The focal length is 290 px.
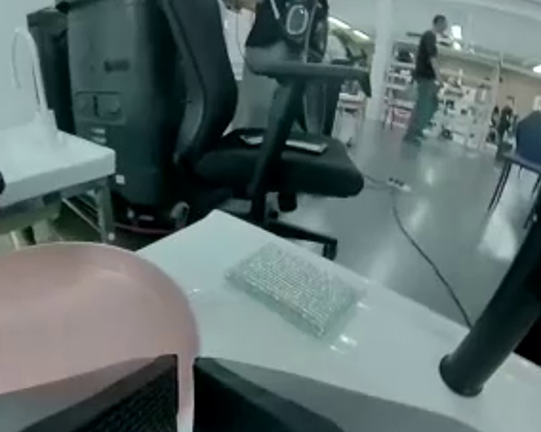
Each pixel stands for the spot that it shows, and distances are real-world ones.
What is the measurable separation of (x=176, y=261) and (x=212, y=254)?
0.147 ft

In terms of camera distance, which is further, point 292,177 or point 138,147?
point 138,147

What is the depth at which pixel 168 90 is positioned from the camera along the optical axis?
3.130 ft

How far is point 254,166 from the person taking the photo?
0.752 m

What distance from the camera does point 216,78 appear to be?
77.9 cm

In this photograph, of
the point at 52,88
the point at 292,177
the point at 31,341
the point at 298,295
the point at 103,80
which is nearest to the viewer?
the point at 31,341

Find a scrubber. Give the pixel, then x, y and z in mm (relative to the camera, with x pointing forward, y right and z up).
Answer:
(300, 288), at (299, 32, -74)

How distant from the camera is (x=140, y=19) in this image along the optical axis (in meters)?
0.783

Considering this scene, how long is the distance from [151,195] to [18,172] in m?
0.630

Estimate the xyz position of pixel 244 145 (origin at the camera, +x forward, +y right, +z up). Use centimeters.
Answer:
(88.9, -7.5, 22.0)

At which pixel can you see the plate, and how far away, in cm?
[33,324], 19.2 cm

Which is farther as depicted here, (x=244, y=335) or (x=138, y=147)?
(x=138, y=147)

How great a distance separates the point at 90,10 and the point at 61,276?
108.8 cm

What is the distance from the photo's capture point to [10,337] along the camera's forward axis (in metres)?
0.172

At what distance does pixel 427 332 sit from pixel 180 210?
3.442 ft

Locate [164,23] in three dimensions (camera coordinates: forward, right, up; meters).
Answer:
(0.844, -0.333, 0.680)

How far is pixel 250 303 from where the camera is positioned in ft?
0.932

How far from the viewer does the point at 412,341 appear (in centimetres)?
27.0

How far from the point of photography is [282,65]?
0.574 meters
